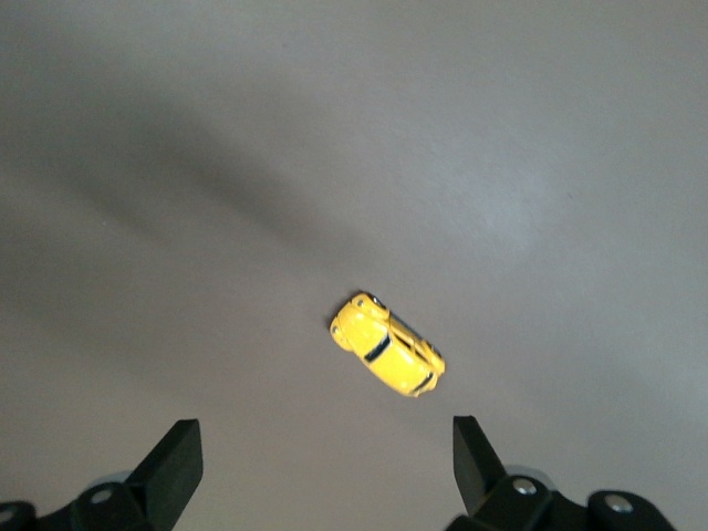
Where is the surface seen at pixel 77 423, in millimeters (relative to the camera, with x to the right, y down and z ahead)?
(-252, 141, 384)

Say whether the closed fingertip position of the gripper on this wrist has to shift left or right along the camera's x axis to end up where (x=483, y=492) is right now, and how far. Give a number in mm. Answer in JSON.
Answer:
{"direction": "right", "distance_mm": 45}

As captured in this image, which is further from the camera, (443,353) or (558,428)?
(558,428)

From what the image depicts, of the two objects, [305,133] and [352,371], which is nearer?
[305,133]

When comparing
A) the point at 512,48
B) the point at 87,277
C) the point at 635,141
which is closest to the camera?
the point at 512,48

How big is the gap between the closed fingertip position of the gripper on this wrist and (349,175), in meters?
0.205

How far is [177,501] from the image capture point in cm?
12.9

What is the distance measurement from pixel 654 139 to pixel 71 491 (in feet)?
1.937

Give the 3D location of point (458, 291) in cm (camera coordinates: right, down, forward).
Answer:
(8.4, 2.0, 35.3)

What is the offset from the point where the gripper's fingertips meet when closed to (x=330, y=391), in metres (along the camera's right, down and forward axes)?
(-0.013, 0.051, 0.218)

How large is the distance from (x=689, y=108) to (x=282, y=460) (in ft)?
1.455

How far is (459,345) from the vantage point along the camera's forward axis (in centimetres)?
36.9

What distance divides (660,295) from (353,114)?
29.5cm

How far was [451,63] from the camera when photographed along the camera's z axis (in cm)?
30.0

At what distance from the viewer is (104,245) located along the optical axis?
0.335 metres

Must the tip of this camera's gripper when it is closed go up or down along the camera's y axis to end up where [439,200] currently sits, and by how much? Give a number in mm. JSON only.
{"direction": "up", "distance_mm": 111}

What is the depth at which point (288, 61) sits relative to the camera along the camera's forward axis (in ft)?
0.976

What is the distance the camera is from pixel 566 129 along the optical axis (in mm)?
315

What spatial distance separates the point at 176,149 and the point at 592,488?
48.7 cm

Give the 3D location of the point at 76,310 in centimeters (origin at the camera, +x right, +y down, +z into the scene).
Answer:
(-23.2, 3.6, 35.1)

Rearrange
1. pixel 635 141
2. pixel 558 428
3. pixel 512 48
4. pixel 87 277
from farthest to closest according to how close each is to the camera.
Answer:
pixel 558 428 → pixel 87 277 → pixel 635 141 → pixel 512 48

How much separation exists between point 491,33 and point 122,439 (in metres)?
0.455

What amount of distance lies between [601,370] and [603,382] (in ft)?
0.044

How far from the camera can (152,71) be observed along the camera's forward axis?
29.8 cm

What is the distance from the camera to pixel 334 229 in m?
0.336

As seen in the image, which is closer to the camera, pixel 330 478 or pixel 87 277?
pixel 87 277

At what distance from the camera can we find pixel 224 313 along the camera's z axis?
0.356 metres
